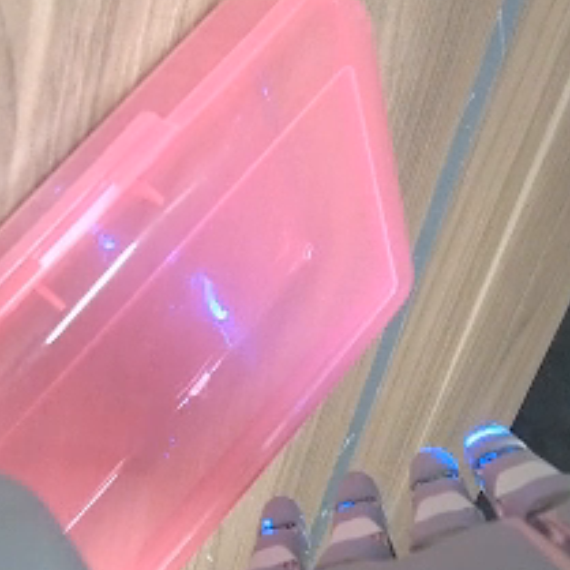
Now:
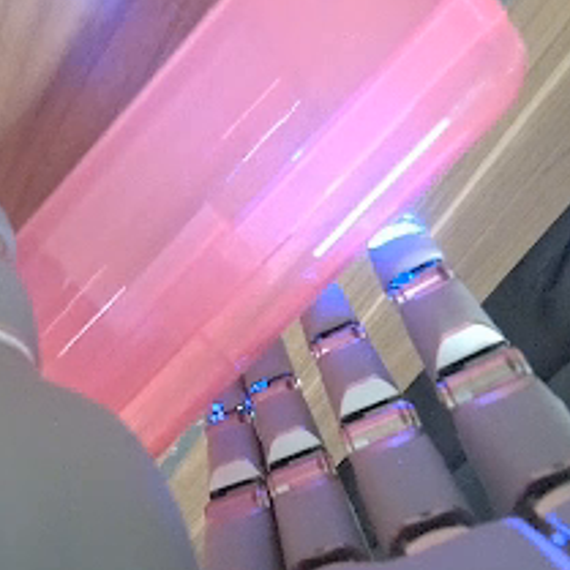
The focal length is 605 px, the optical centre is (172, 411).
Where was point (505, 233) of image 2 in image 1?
[555, 265]
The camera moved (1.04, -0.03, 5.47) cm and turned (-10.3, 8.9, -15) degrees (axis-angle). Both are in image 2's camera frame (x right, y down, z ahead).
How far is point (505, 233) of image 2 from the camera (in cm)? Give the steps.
Same point in image 1: (555, 265)
Lens distortion: small, but non-square pixels can throw off triangulation
Estimated depth ≈ 43.0 cm
